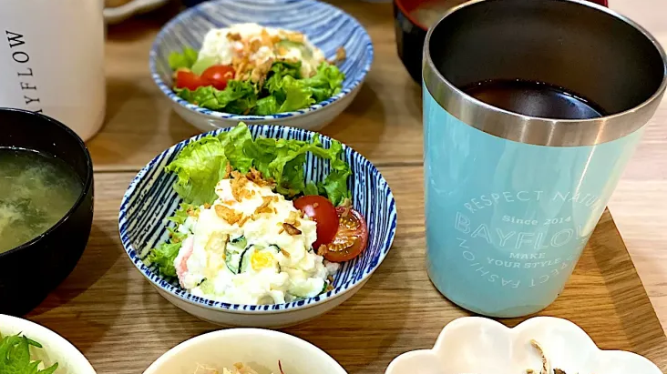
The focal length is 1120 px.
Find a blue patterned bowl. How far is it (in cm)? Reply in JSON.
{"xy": [166, 201], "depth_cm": 53.5}
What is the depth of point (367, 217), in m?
0.518
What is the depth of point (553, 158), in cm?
42.9
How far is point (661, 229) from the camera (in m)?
0.547
